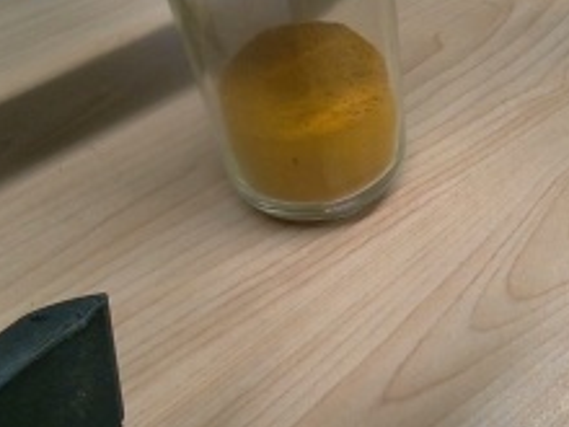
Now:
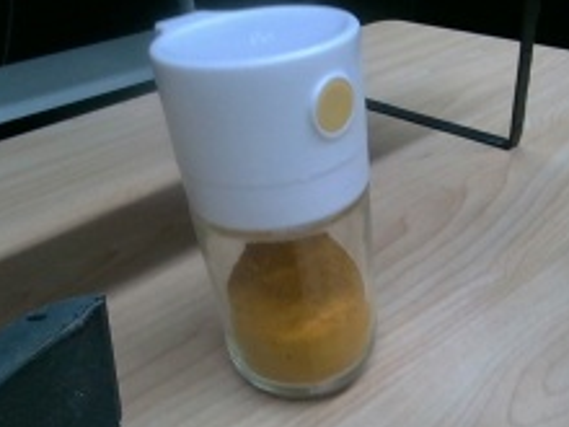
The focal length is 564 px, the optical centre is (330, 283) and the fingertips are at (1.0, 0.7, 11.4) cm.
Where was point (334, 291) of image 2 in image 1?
[350, 81]
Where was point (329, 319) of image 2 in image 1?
[344, 112]
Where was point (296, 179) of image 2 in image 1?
out of view
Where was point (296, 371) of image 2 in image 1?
[306, 182]
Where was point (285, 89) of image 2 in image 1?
out of view
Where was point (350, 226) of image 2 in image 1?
[372, 11]
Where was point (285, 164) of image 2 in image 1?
out of view
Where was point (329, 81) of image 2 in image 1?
out of view
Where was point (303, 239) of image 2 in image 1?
[311, 28]
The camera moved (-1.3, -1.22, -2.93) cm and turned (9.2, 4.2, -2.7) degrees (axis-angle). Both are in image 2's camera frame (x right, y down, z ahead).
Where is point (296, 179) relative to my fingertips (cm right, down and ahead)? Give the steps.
Match in image 1: out of view, so can't triangulate
Depth by eye: about 20.2 cm
Right of the camera = (x - centre x) * depth / focal length = (296 - 330) * 20.2 / 564 = -1.2 cm
Down from the camera = (y - centre y) * depth / focal length = (179 - 283) * 20.2 / 564 = -3.7 cm
From the fingertips = (right, down, depth) - fingertips = (-1.2, -3.7, 20.2) - (1.0, 0.7, 11.4) = (-2.2, -4.4, 8.8) cm
If I closed now, would that point be between the fingertips? no
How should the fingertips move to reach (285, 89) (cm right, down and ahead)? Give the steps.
Match in image 1: out of view, so can't triangulate
Depth by eye: about 18.0 cm
Right of the camera = (x - centre x) * depth / focal length = (285 - 330) * 18.0 / 564 = -1.4 cm
Down from the camera = (y - centre y) * depth / focal length = (89 - 283) * 18.0 / 564 = -6.2 cm
From the fingertips = (right, down, depth) - fingertips = (-1.4, -6.2, 18.0) - (1.0, 0.7, 11.4) = (-2.4, -6.9, 6.6) cm
If I closed now, would that point be between the fingertips? no
